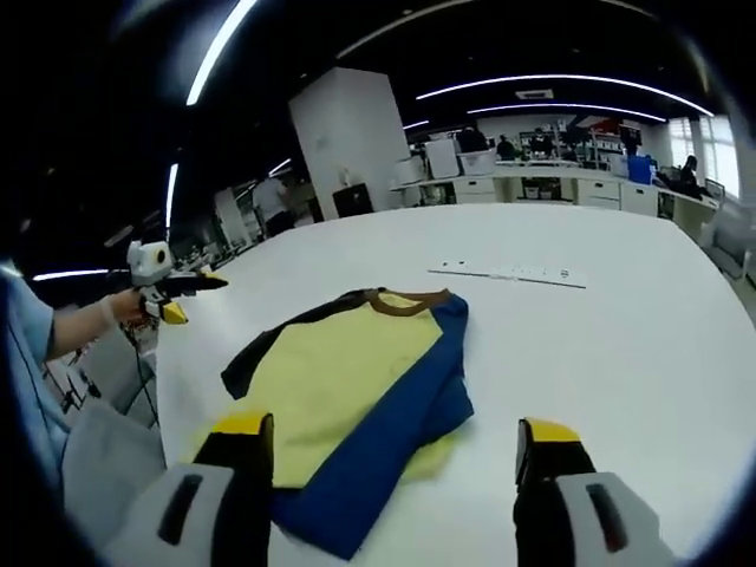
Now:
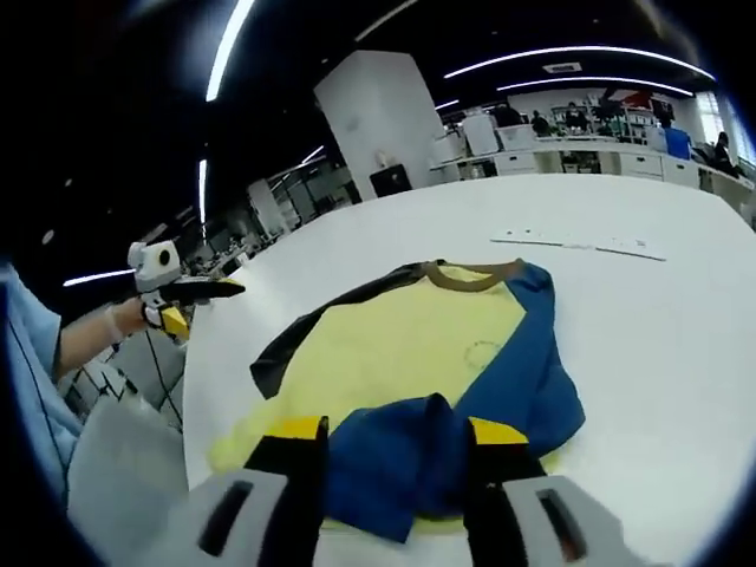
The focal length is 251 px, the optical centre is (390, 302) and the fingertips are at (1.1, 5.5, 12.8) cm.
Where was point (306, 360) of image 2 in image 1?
[268, 370]
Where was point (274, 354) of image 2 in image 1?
[242, 364]
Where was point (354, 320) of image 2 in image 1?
[307, 338]
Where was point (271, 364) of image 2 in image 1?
[239, 372]
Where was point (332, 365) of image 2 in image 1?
[289, 374]
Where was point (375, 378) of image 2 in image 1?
[320, 386]
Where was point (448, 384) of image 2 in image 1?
[374, 390]
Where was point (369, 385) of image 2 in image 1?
[315, 392]
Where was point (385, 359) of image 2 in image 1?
[329, 370]
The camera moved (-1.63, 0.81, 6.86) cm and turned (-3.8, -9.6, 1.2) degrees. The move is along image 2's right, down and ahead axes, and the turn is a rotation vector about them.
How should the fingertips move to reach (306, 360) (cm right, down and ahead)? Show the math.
Match in image 1: (268, 370)
Lens distortion: too large to triangulate
Depth by eye: about 23.7 cm
Right of the camera: about -8.4 cm
Down from the camera: about 5.9 cm
Offset = (right, down, depth) - fingertips = (-8.4, 5.9, 23.7) - (1.1, 5.5, 12.8) = (-9.5, 0.4, 10.9) cm
Between the fingers? no
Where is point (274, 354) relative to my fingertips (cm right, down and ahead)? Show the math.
Match in image 1: (242, 364)
Lens distortion: too large to triangulate
Depth by eye: about 30.5 cm
Right of the camera: about -15.5 cm
Down from the camera: about 7.0 cm
Offset = (right, down, depth) - fingertips = (-15.5, 7.0, 30.5) - (1.1, 5.5, 12.8) = (-16.6, 1.5, 17.7) cm
Between the fingers? no
